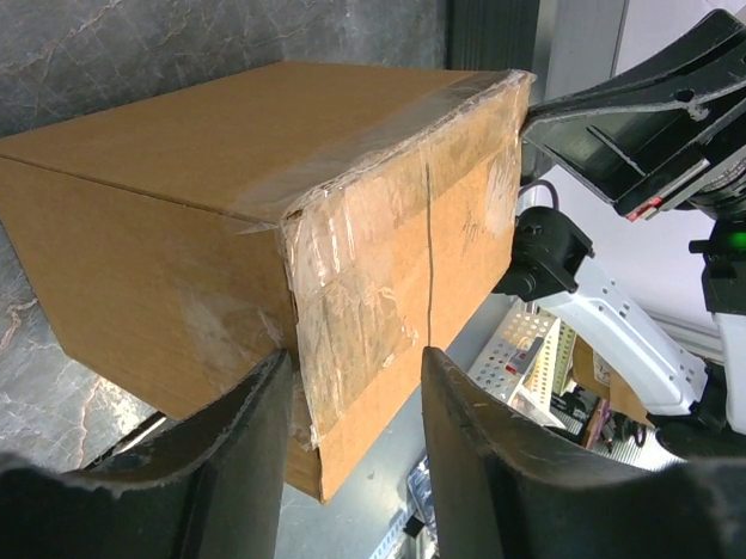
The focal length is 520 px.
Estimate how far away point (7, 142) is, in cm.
20.7
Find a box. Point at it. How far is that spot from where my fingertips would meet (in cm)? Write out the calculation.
Where the fingertips would meet: pixel (355, 353), depth ≈ 14.9 cm
Box: pixel (254, 214), depth ≈ 12.9 cm
Ahead = object depth − fingertip depth = 12.9 − 14.9 = -2.0 cm
Right of the fingertips ≈ -2.5 cm
Down from the fingertips ≈ -3.7 cm
Straight-line distance = √(ahead² + right² + down²) = √((-2.0)² + (-2.5)² + (-3.7)²) = 4.9 cm
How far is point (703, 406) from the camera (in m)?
0.52
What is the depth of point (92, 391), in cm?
29.1
